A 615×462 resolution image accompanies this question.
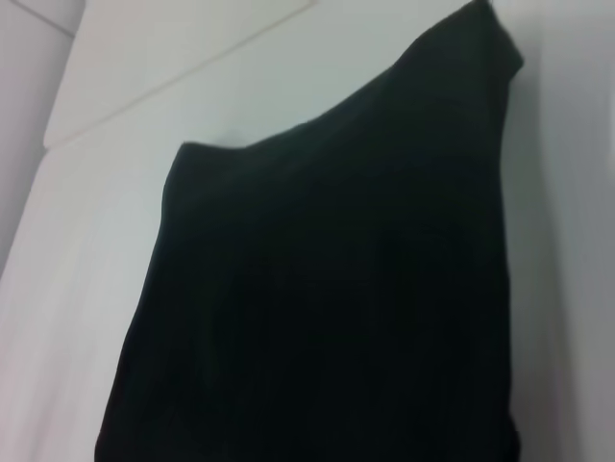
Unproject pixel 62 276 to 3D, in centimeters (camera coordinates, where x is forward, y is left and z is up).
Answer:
(54.8, 23.3, -4.1)

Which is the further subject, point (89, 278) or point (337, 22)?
point (89, 278)

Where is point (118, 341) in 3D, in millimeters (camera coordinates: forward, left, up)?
(431, 143, -79)

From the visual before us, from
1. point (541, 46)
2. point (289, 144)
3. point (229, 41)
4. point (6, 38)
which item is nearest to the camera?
point (541, 46)

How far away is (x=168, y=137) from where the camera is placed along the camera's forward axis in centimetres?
48.7

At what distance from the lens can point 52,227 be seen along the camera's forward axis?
61.4 cm

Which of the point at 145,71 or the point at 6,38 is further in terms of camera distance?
the point at 6,38

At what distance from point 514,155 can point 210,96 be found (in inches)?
10.94

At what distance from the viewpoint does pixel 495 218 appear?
23.6cm

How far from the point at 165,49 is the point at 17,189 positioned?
0.33 metres

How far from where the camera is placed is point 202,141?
17.39 inches

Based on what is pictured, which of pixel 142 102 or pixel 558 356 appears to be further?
pixel 142 102

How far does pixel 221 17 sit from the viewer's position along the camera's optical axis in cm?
48.9

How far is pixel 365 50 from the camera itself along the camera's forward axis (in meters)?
0.34

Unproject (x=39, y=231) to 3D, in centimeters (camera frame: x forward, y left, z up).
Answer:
(63.8, 29.7, 0.2)

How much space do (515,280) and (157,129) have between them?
371 millimetres

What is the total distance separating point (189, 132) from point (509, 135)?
0.28 meters

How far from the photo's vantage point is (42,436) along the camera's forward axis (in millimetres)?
466

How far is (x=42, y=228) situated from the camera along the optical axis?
2.077 feet

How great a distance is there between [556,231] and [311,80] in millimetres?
198

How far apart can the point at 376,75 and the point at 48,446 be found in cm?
37.0

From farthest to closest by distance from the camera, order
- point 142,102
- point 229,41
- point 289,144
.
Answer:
1. point 142,102
2. point 229,41
3. point 289,144

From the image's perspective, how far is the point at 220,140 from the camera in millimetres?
423
